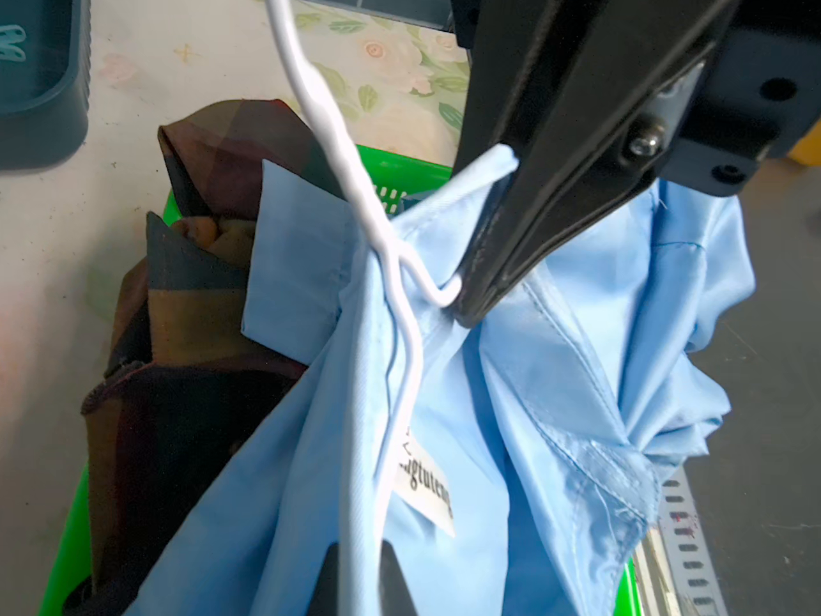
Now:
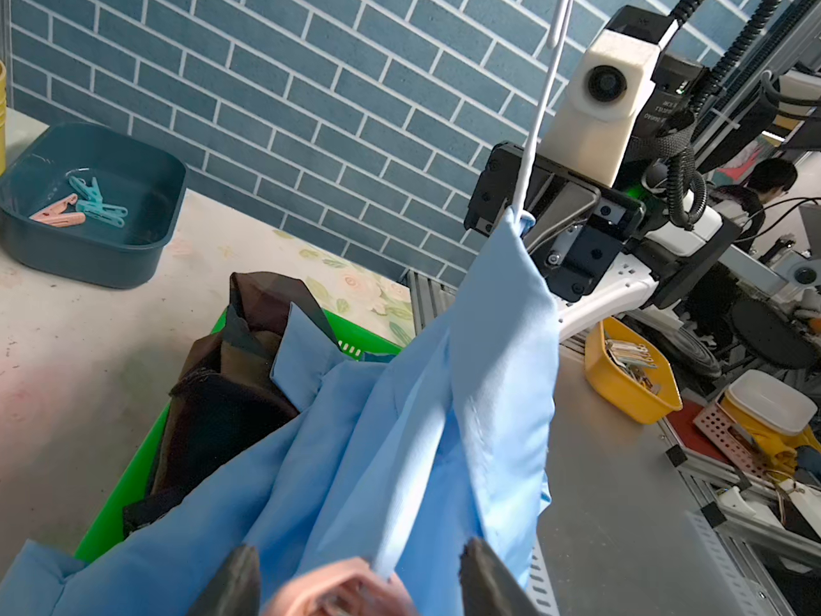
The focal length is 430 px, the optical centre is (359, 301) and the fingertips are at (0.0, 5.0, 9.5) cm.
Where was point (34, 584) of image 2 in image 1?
out of view
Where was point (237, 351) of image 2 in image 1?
[179, 296]
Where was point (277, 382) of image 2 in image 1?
[253, 335]
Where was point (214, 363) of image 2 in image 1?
[141, 339]
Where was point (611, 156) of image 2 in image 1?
out of view
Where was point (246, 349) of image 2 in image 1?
[194, 286]
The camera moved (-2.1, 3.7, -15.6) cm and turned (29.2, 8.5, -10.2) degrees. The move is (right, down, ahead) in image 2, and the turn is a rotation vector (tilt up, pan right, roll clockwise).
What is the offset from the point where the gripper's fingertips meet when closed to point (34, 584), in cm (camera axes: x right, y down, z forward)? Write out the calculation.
Match in image 1: out of view, so can't triangulate
Estimated depth ~ 18.1 cm
Right of the camera ~ -13.7 cm
Down from the camera ~ 11.1 cm
From the fingertips = (right, down, depth) - fingertips = (-13.7, 11.1, 18.1) - (0.0, 5.0, 9.5) = (-13.7, 6.1, 8.6) cm
If I closed now, would that point be between the fingertips? no
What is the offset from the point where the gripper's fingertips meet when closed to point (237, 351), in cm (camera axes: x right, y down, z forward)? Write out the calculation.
Match in image 1: (179, 296)
Lens distortion: small
Corrected for the turn = (179, 296) rotated by (-29.2, -8.5, 10.2) degrees = (52, 495)
Parallax in x = 52 - 237 = -185 px
Pixels from centre = 52 - 359 = -307 px
Depth = (focal length * move right - pixels from centre * move ahead) / parallax = (430 * (-2.1) - (-307) * (-15.6)) / (-185) = (-903 - 4789.2) / (-185) = -5692.2 / (-185) = 30.8 cm
Right of the camera ~ -8.7 cm
Down from the camera ~ 3.3 cm
From the fingertips = (right, down, depth) - fingertips = (-8.7, 3.3, 30.8) - (0.0, 5.0, 9.5) = (-8.7, -1.7, 21.3) cm
If I closed now, would that point be between the fingertips? no
